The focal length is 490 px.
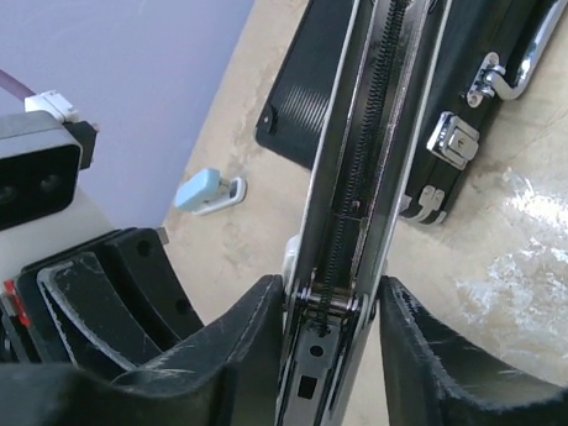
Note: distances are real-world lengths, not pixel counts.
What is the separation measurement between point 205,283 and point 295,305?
1.517 feet

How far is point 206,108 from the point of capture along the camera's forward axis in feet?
2.383

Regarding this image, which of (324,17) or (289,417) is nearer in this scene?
(289,417)

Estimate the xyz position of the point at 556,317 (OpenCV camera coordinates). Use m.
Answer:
(0.156, 0.060, 0.262)

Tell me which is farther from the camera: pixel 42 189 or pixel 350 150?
pixel 42 189

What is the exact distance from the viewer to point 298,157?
399 mm

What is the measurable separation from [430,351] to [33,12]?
2.159 feet

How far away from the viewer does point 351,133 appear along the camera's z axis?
0.398ft

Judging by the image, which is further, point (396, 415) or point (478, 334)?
point (478, 334)

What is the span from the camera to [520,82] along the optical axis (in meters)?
0.304

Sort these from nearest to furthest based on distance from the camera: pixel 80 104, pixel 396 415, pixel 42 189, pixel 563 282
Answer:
1. pixel 396 415
2. pixel 42 189
3. pixel 563 282
4. pixel 80 104

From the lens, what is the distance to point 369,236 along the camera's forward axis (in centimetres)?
12.7

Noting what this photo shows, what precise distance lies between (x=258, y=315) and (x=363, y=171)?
0.045m

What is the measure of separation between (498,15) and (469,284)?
0.566ft

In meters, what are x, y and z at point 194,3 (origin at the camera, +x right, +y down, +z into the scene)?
(-0.118, -0.281, 0.673)

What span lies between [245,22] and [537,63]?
1.592 feet

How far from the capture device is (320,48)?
0.411 meters

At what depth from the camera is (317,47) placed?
1.360ft

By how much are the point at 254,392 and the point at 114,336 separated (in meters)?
0.122

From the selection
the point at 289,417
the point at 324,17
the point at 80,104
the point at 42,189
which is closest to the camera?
the point at 289,417

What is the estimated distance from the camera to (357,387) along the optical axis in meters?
0.364

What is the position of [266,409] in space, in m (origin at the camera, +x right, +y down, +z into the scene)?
(-0.004, 0.045, 0.110)

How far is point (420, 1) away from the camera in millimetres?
111
